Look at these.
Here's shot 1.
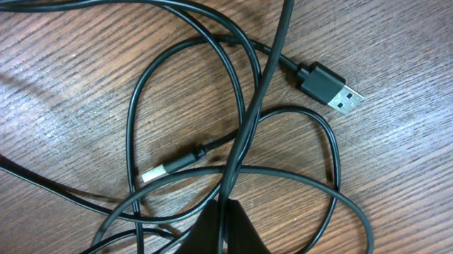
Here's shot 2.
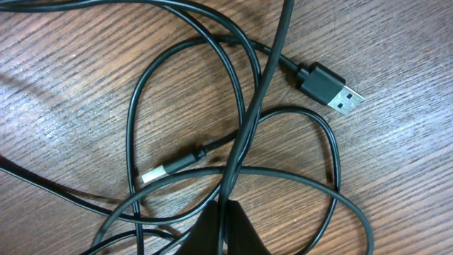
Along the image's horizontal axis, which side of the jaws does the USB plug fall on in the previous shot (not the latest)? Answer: right
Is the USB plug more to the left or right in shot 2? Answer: right
